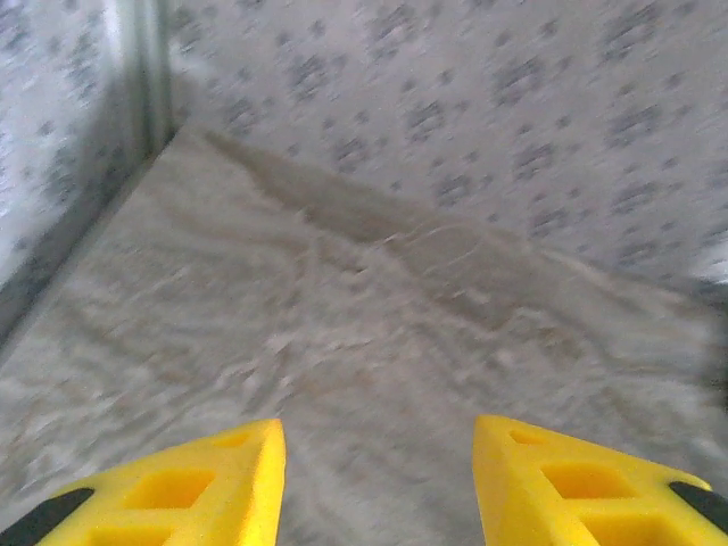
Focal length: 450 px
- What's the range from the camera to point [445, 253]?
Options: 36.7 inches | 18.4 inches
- 18.4 inches
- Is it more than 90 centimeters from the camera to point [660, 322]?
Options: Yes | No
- No
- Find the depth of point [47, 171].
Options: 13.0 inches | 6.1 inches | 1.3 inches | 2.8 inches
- 13.0 inches
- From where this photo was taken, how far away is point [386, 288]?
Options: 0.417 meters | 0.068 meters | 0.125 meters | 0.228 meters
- 0.417 meters
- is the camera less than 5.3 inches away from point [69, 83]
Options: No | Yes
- No
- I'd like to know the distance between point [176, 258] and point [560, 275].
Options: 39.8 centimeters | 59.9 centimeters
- 39.8 centimeters
